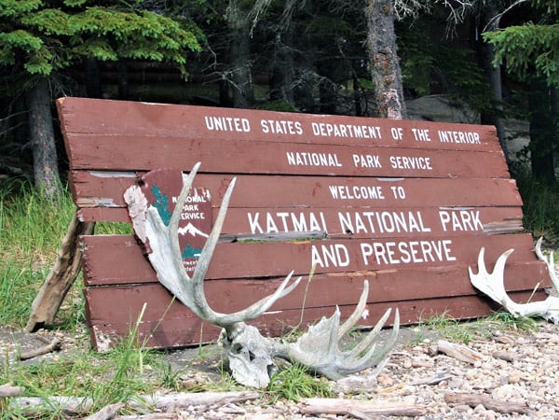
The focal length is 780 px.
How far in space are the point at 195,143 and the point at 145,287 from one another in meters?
1.16

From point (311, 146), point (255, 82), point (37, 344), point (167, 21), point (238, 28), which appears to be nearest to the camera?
point (37, 344)

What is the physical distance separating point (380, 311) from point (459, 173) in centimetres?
172

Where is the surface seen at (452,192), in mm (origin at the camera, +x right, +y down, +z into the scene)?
(1538, -153, 6903)

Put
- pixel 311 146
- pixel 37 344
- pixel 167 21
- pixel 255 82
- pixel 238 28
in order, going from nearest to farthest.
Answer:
1. pixel 37 344
2. pixel 311 146
3. pixel 167 21
4. pixel 238 28
5. pixel 255 82

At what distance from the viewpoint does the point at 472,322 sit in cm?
653

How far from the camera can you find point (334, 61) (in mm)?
13481

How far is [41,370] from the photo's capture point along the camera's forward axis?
433cm

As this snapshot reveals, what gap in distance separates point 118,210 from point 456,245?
3.03m

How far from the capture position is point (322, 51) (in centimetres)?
1216

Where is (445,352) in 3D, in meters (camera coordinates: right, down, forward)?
(1.18, 1.01, 5.50)

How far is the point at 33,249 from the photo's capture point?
7500 millimetres

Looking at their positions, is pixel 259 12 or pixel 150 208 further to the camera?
pixel 259 12

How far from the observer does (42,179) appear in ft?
29.9

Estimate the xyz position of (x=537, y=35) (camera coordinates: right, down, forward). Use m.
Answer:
(3.12, -2.12, 9.37)

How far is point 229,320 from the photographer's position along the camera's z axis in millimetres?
4496

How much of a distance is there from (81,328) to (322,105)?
322 inches

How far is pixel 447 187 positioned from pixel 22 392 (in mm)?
4355

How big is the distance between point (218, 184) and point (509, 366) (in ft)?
7.90

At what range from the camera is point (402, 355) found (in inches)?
215

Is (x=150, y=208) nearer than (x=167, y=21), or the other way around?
(x=150, y=208)

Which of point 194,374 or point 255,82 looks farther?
point 255,82

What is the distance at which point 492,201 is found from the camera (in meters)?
7.12
